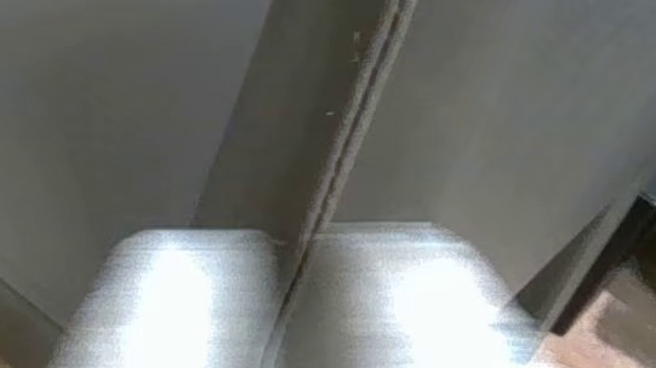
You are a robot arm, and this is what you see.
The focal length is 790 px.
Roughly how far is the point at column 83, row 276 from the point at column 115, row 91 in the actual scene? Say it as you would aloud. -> one hundred seven millimetres
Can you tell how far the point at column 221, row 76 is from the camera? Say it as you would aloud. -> three hundred forty-eight millimetres
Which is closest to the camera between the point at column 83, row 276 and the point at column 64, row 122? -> the point at column 83, row 276
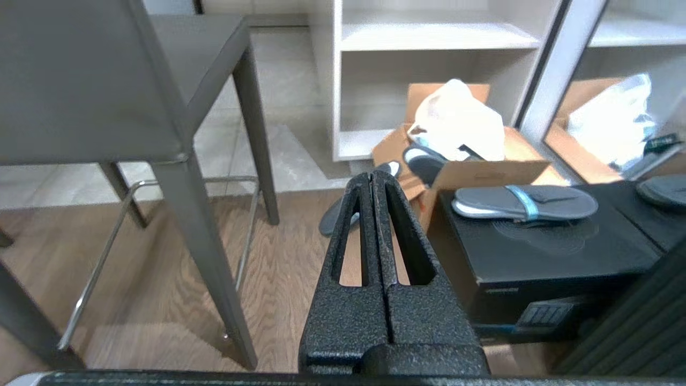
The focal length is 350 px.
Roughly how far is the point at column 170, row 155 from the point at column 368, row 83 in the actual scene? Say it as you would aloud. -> nine hundred ninety-seven millimetres
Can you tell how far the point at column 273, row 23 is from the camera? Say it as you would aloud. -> two thousand three hundred sixteen millimetres
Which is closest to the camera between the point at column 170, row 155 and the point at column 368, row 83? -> the point at column 170, row 155
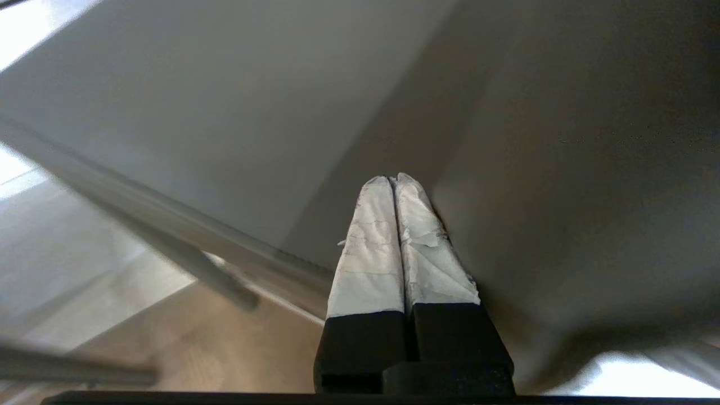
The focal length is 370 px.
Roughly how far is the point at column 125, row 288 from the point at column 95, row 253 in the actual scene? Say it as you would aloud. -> one hundred thirty-five millimetres
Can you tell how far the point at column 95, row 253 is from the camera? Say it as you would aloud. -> eight hundred twelve millimetres
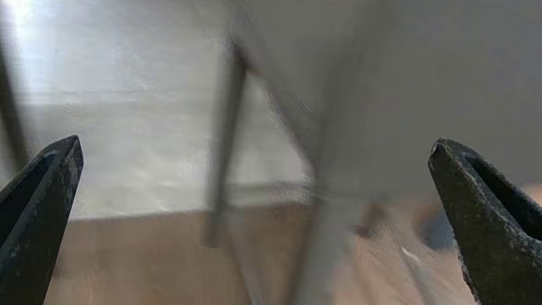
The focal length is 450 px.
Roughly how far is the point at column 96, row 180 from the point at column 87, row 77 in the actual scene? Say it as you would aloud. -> five hundred fifty millimetres
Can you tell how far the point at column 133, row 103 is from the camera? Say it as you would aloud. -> one thousand four hundred four millimetres
